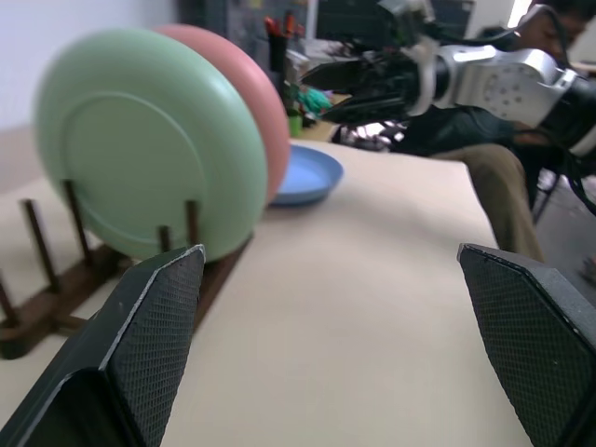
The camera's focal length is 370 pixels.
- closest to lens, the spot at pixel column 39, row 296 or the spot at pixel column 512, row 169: the spot at pixel column 39, row 296
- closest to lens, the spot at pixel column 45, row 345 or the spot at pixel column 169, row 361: the spot at pixel column 169, row 361
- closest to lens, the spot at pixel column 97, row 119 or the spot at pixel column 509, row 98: the spot at pixel column 97, row 119
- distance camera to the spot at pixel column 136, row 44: 23.0 cm
